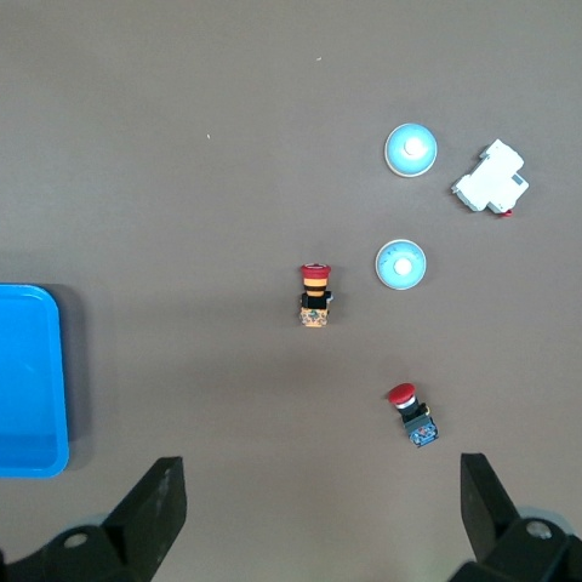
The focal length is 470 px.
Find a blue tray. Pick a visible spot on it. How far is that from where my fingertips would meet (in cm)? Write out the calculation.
Where the fingertips would meet: pixel (322, 463), depth ~ 16.4 cm
Blue tray: pixel (15, 424), depth ~ 64.6 cm
Forward = object depth - fingertip depth = 64.6 - 16.4 = 48.2 cm
Right of the fingertips ~ -45.9 cm
Down from the fingertips ~ 12.4 cm
Straight-line distance = sqrt(forward**2 + right**2 + down**2) = sqrt(48.2**2 + (-45.9)**2 + 12.4**2) = 67.7 cm
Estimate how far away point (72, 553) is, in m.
0.099
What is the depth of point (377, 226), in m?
0.602
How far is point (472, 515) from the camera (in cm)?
13.6
